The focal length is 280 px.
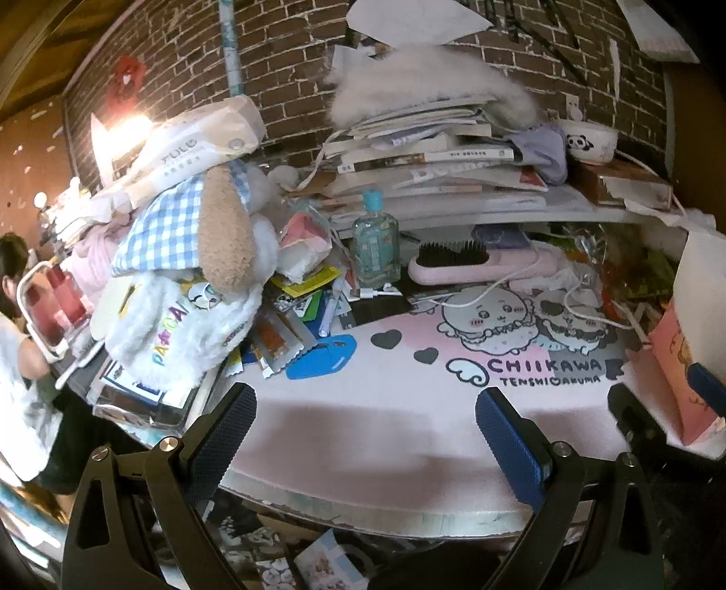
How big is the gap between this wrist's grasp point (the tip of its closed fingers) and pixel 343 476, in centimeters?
9.0

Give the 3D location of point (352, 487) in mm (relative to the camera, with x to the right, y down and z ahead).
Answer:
(-7, 120, 161)

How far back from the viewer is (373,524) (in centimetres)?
13.9

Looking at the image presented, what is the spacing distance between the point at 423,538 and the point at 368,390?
0.417 feet

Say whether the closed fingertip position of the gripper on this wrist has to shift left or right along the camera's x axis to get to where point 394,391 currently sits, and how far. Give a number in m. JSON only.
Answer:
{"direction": "right", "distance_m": 0.026}

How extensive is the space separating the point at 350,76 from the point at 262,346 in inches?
18.38

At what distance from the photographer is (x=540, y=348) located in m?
0.225

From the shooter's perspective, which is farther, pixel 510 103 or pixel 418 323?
pixel 510 103

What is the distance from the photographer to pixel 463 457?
0.166 meters

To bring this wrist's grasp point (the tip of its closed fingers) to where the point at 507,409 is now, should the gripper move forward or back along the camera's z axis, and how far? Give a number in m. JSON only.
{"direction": "back", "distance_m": 0.044}

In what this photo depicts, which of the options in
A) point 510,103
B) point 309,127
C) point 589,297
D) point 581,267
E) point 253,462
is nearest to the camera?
point 253,462

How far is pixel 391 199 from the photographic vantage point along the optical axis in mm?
340

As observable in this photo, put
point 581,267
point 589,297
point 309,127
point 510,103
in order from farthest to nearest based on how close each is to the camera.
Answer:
1. point 309,127
2. point 510,103
3. point 581,267
4. point 589,297

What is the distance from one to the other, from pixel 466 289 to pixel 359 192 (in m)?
0.194

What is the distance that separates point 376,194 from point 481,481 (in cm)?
26.7

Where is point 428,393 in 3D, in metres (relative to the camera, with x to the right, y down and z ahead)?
(0.053, 0.067, 0.212)

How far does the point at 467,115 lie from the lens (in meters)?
0.277

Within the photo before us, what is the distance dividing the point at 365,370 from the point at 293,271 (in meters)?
0.144

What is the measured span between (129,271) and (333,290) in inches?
8.57

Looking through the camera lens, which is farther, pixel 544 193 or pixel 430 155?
pixel 430 155

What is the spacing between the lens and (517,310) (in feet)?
0.882

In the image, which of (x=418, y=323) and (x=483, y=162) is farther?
(x=483, y=162)

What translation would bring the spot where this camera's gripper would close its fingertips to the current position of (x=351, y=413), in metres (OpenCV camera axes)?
(-0.008, 0.046, 0.078)

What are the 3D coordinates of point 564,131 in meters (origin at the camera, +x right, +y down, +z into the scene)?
(0.290, -0.257, 0.260)

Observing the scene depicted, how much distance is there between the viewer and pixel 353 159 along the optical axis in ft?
1.244

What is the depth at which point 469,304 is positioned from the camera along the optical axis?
0.284 metres

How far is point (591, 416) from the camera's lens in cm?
15.8
